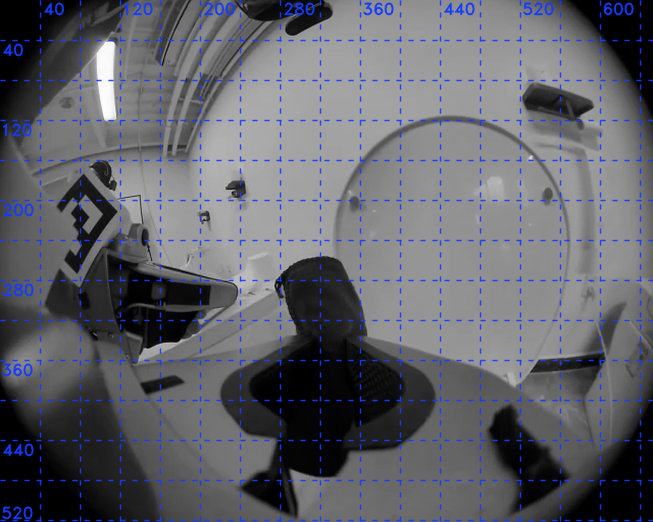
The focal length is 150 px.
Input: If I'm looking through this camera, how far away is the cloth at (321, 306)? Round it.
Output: 11 centimetres
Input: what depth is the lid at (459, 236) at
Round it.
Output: 16 centimetres
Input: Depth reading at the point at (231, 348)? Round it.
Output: 38 centimetres
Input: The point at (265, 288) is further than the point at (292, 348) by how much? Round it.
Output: 44 centimetres
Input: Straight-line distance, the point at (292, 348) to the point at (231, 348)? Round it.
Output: 45 centimetres
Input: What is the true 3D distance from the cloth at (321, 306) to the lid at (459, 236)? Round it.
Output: 19 centimetres
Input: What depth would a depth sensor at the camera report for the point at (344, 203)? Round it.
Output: 23 centimetres
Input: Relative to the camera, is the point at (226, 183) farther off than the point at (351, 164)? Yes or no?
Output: Yes
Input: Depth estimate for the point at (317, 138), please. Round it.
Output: 61 centimetres
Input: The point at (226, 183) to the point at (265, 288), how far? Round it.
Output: 134 centimetres
